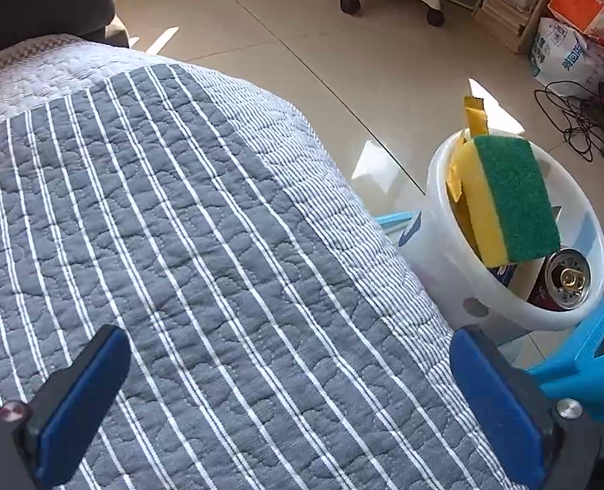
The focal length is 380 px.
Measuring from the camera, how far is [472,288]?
0.236 metres

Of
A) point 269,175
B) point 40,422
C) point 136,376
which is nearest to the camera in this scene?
point 40,422

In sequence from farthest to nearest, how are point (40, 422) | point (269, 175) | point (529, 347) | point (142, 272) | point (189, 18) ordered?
point (189, 18), point (529, 347), point (269, 175), point (142, 272), point (40, 422)

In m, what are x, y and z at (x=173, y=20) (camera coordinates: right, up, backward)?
(-0.343, 0.604, -0.858)

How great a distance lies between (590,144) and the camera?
917 mm

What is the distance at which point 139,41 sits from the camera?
2.596 ft

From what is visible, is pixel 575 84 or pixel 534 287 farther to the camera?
pixel 575 84

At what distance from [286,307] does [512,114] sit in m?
0.955

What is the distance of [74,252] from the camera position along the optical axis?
232 mm

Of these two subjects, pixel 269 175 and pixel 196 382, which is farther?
pixel 269 175

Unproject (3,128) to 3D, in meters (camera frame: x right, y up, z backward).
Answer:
(-0.274, 0.103, -0.259)

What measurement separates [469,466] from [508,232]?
0.153 metres

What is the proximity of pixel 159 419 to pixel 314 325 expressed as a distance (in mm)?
113

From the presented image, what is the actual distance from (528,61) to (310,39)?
0.855m

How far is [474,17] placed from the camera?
118.2 cm

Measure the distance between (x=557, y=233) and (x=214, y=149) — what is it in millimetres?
267

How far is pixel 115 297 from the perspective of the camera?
8.77 inches

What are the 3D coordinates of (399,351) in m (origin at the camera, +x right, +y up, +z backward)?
(0.063, -0.069, -0.235)

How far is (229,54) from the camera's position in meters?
0.800

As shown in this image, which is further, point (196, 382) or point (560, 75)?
point (560, 75)

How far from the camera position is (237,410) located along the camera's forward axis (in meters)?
0.205

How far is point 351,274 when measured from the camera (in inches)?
10.19

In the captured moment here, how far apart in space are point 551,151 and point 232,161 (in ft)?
3.048
